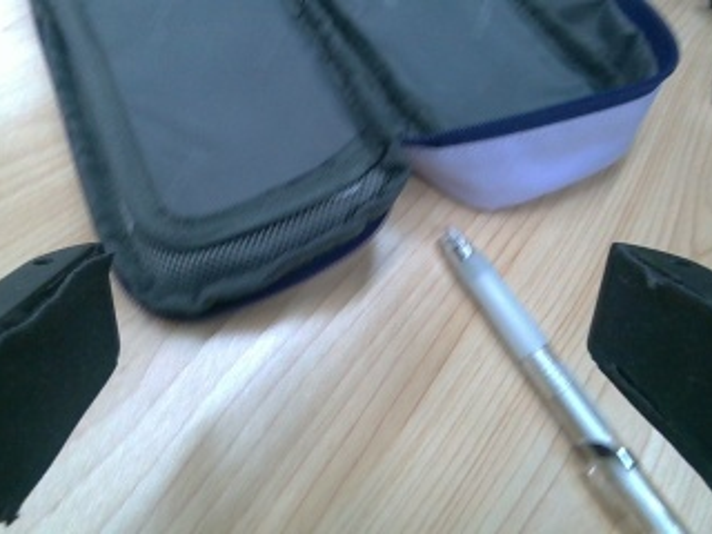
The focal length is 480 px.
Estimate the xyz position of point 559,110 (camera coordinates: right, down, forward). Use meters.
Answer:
(0.072, -0.056, 0.176)

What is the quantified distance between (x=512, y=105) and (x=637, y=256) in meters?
0.16

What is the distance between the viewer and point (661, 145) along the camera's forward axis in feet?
0.78

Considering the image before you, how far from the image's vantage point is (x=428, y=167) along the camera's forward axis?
0.18 metres

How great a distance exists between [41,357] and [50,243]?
0.12 metres

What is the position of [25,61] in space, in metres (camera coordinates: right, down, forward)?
(-0.142, -0.088, 0.196)

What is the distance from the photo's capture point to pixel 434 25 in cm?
24.1

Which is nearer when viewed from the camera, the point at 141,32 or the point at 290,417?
the point at 290,417

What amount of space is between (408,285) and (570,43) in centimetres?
15.7

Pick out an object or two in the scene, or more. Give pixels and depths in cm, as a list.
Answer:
- pen (541, 368): 16.1 cm

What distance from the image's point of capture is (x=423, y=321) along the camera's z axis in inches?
6.72

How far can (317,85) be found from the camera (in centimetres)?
17.2

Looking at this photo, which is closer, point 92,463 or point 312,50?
point 92,463

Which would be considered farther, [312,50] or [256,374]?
[312,50]

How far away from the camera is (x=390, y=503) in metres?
0.14

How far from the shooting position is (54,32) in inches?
7.53

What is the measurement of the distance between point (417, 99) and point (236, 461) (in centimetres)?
16.1

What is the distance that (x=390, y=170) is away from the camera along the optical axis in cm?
15.9
